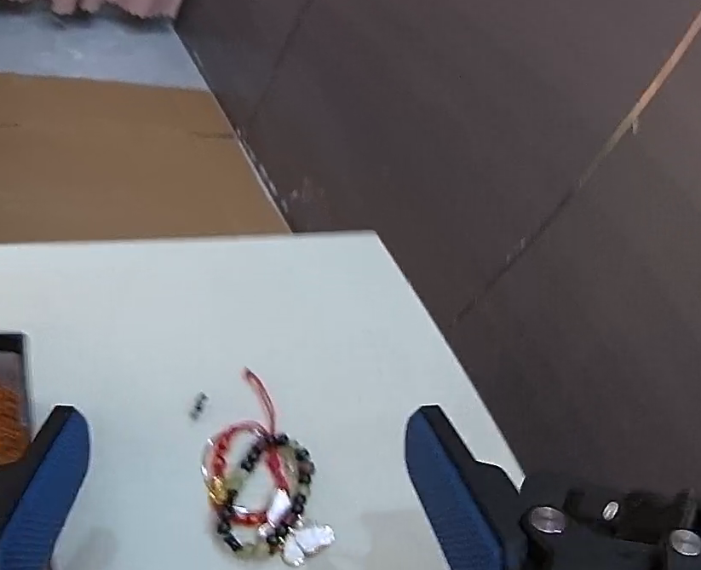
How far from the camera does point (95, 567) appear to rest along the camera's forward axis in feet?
0.636

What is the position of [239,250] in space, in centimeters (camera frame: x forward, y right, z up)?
(37.8, -8.1, 2.5)

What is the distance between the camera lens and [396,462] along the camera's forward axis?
1.067 feet

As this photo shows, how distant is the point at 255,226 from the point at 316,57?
15.54 inches

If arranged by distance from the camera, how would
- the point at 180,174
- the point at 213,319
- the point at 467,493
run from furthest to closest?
the point at 180,174, the point at 213,319, the point at 467,493

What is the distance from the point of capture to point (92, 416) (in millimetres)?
242

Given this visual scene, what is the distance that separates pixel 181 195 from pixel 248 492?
2.973 ft

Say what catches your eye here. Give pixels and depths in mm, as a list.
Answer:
- dark wall (538, 22): 683 mm
- white table (155, 303): 310 mm
- flat cardboard sheet (104, 158): 1015 mm
- white charm (278, 509): 261 mm

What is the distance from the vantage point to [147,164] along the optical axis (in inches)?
42.29

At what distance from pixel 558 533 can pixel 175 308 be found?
11.11 inches

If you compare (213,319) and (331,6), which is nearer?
(213,319)

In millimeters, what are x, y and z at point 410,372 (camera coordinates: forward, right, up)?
(385, 45, -64)

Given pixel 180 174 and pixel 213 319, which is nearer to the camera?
pixel 213 319

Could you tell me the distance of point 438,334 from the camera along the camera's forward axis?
1.404ft

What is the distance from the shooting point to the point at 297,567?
247 millimetres

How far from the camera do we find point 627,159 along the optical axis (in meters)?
0.616

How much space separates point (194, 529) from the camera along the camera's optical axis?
0.765ft

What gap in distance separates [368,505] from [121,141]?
105.1 cm
